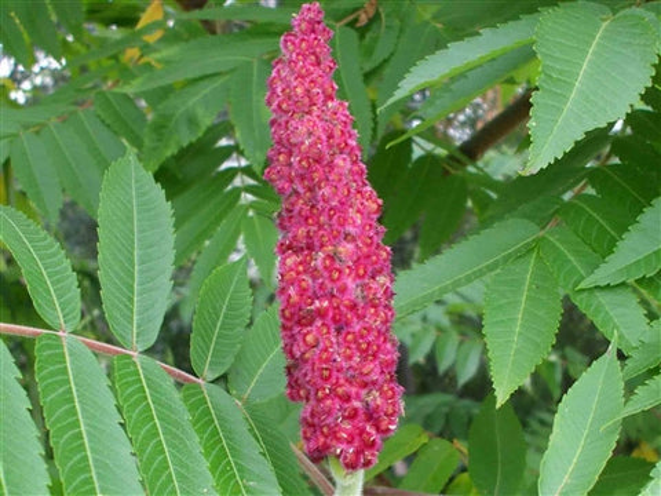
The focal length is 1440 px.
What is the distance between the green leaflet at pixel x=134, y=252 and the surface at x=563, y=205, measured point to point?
They're about 18.3cm apart.
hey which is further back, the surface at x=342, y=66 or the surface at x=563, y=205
Probably the surface at x=342, y=66.
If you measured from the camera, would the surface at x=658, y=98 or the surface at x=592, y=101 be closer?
It looks like the surface at x=592, y=101 is nearer.
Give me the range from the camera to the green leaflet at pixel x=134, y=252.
Maybe 53.6cm.
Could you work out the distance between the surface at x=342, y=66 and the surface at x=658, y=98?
About 15.8cm.
